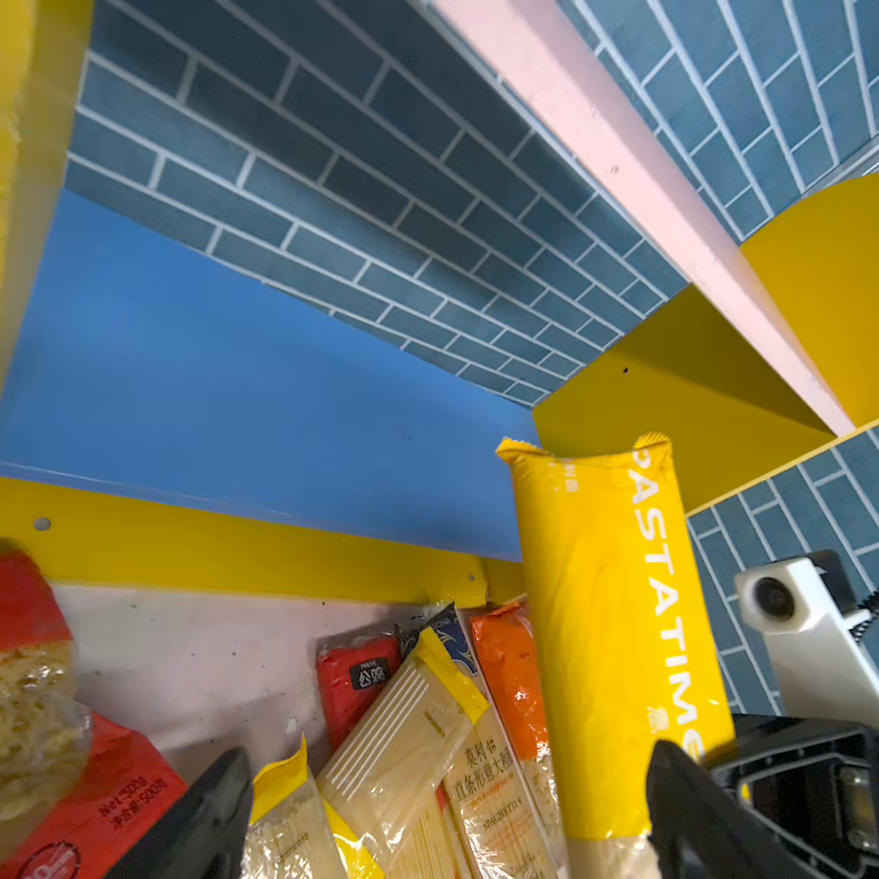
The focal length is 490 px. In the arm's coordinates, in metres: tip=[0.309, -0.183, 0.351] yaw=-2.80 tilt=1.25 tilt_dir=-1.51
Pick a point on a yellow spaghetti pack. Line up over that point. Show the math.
Yellow spaghetti pack: pixel (628, 661)
Spot straight below the gripper: (110, 857)
Offset right in the picture ≈ 0.112 m
Offset up in the picture ≈ 0.050 m
Picture right, in the arm's axes = (cos(yaw), sin(yaw)) = (cos(-2.80), sin(-2.80)) = (-0.942, -0.335)
Picture up, in the arm's axes = (-sin(yaw), cos(yaw)) = (0.335, -0.942)
Move = offset right × picture right + offset up × picture up = 0.112 × (-0.942, -0.335) + 0.050 × (0.335, -0.942) = (-0.089, -0.085) m
New position = tip + move = (0.309, -0.183) + (-0.089, -0.085) = (0.220, -0.268) m
Distance to move = √((-0.089)² + (-0.085)²) = 0.123 m
Lined up to begin with (within 0.02 m)? 0.123 ≥ 0.02, so no
